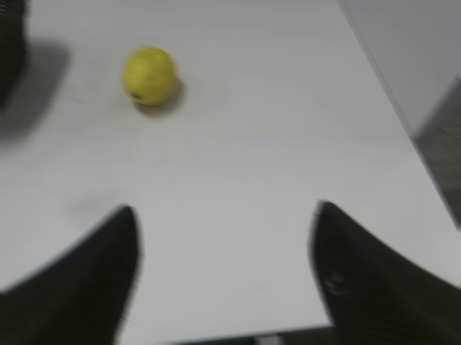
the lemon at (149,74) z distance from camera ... 391 millimeters
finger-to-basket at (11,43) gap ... 400 millimeters
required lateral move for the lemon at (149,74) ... Left
